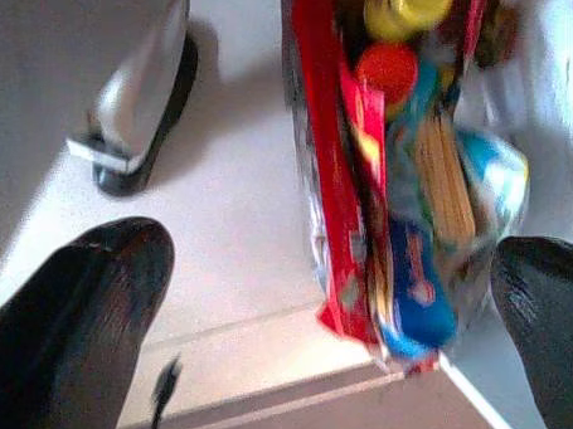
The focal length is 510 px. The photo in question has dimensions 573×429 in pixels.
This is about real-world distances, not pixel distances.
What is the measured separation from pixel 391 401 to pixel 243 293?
25.9cm

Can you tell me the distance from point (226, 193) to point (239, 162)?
1.63 inches

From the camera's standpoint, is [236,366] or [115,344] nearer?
[115,344]

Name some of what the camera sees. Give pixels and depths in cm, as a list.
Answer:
- pale floor (233,185): 62.7 cm

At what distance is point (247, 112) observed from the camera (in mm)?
601

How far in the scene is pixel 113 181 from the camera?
57.3 cm

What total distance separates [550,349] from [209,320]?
0.624 m

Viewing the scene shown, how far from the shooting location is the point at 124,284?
76mm

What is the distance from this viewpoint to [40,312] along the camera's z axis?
0.064 metres

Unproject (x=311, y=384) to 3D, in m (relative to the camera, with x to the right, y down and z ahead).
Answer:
(0.035, 0.237, 0.717)

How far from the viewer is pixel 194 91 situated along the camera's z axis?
587 millimetres

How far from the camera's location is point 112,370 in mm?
76

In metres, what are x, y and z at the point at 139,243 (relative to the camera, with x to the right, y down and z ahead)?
(-0.024, 0.005, 0.084)

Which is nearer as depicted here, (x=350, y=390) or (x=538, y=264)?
(x=538, y=264)

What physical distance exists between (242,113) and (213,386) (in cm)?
37.3

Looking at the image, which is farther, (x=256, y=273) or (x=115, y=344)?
(x=256, y=273)

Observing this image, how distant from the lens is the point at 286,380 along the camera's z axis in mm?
715

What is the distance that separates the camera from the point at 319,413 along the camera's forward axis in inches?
27.86
